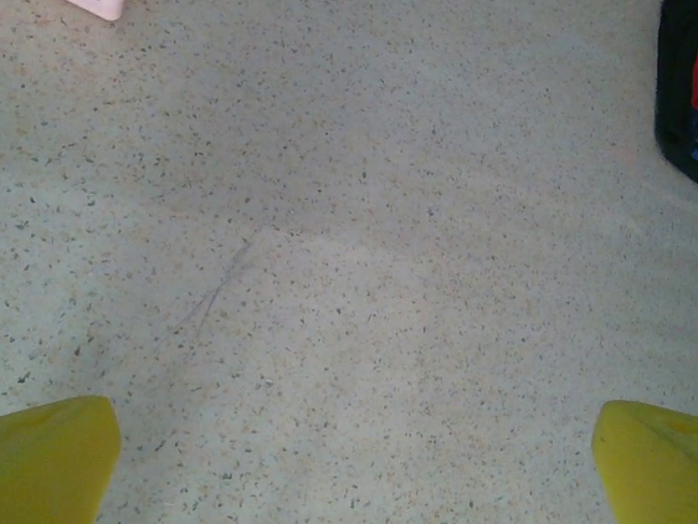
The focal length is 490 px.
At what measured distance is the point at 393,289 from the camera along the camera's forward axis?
358 millimetres

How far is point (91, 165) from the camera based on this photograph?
27.4 cm

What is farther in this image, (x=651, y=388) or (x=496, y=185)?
(x=651, y=388)

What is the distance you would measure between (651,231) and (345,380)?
16.23 inches

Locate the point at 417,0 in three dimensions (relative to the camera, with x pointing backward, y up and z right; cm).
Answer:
(-42.3, 23.4, 6.2)

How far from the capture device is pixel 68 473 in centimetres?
8.1

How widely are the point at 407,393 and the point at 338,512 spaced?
9.0 centimetres

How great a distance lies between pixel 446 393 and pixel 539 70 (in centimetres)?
34.3

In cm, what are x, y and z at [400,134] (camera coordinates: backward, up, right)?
(-38.6, 10.3, 4.1)

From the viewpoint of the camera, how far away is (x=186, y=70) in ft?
1.020

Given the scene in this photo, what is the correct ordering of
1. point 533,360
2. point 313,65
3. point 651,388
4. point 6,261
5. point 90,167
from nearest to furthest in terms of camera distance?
1. point 6,261
2. point 90,167
3. point 313,65
4. point 533,360
5. point 651,388

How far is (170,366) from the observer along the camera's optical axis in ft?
0.910

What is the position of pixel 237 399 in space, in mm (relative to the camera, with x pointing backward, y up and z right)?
(-292, -82, -67)

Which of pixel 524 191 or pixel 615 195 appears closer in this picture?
pixel 524 191

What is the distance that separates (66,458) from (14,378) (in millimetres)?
203

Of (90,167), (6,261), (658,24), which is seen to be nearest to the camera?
(6,261)

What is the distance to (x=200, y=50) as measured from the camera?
1.041 feet

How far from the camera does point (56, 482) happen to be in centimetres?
7.8

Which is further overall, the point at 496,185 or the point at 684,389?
the point at 684,389

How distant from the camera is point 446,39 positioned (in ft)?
1.416

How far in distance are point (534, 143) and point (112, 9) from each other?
14.63 inches

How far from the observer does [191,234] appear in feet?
0.968

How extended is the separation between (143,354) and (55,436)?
0.681 feet
